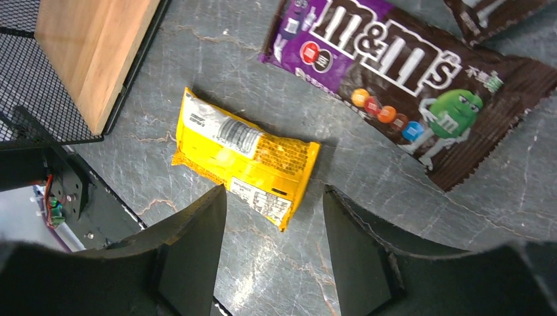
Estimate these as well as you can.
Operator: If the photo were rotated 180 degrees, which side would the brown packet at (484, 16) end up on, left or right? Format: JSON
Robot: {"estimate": "left"}
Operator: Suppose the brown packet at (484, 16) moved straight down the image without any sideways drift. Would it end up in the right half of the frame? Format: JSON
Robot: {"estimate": "yes"}
